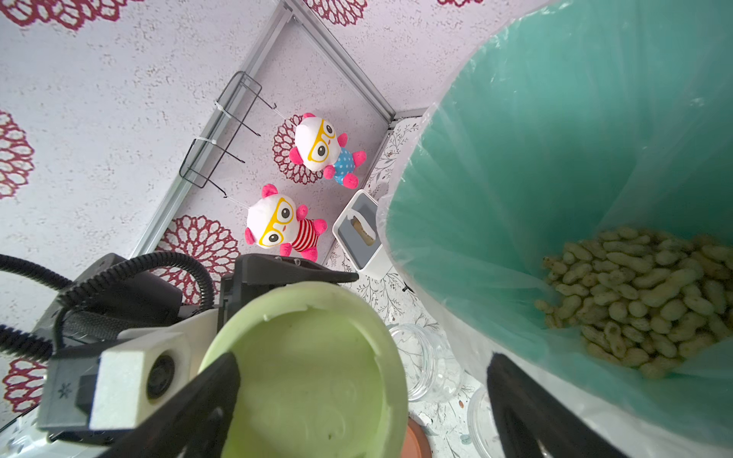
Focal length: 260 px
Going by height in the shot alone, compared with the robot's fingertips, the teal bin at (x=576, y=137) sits higher.
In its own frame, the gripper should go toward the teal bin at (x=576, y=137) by 0.194 m to the right and 0.049 m up.
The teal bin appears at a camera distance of 0.235 m.
